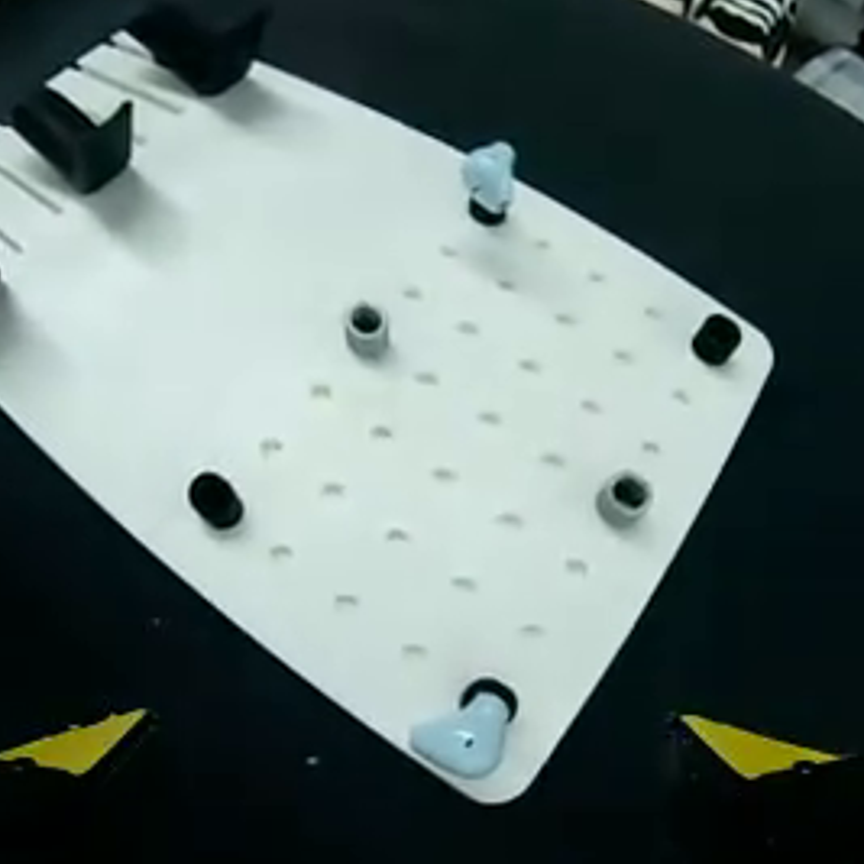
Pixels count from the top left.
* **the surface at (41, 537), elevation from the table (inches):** 0
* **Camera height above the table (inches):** 7
